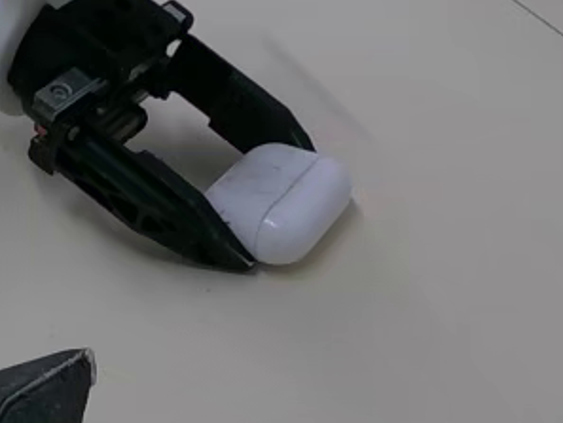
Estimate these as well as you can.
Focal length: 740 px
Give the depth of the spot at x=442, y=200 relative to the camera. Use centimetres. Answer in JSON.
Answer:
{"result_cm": 29.5}
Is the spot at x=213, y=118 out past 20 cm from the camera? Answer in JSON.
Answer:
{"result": true}
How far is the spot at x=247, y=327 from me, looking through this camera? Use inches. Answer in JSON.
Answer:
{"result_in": 9.8}
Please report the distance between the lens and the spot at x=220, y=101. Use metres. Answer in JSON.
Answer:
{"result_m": 0.304}
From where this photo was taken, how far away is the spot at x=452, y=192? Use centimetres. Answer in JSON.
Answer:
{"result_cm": 29.8}
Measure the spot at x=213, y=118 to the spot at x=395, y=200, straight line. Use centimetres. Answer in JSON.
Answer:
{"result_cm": 8.1}
